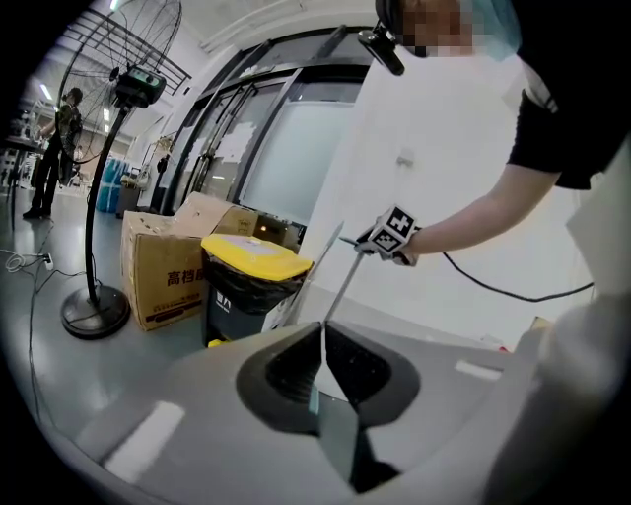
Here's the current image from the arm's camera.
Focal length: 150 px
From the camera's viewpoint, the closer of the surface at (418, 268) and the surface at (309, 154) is the surface at (418, 268).
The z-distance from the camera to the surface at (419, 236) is 0.294 metres.
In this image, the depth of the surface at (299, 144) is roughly 1.162 metres.
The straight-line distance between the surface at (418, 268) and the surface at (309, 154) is 1.175 metres.
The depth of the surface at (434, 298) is 0.586 metres.
